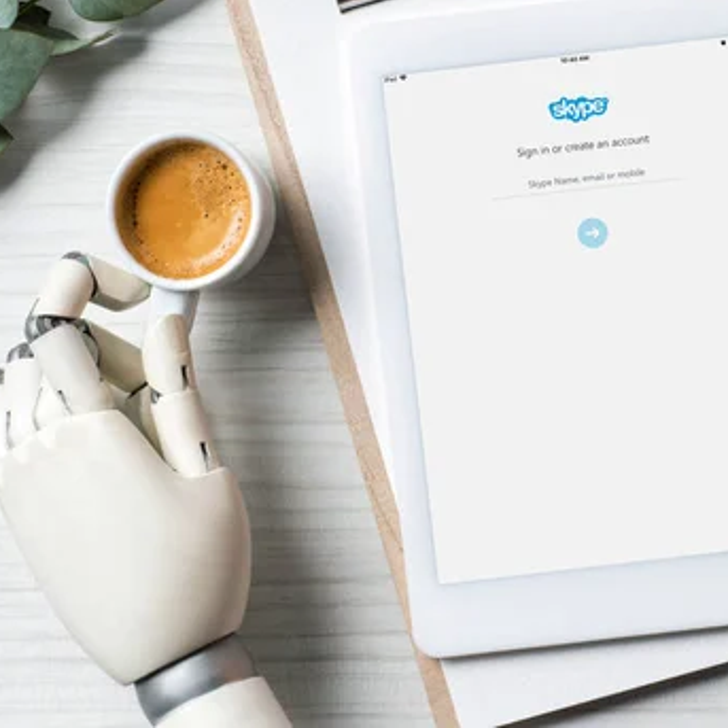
> Give me the range from the camera to the white tablet bezel at (x=642, y=580). In centimeters, please.
67.2 centimetres
> Tell me how far into the scene the surface at (x=684, y=223) sits, measured from the camera. In centimeters, please.
67.7 centimetres
> Could you tell me how far apart the white tablet bezel at (x=642, y=580) and the surface at (x=684, y=223) really are in centimeters?
13.8 centimetres
> How far is the surface at (x=650, y=506) from me, looking through this camera in centimeters?
67.3 centimetres
> Tell me the distance from the viewpoint to the digital tablet at (x=601, y=319). In centimeters, please.
67.6 centimetres
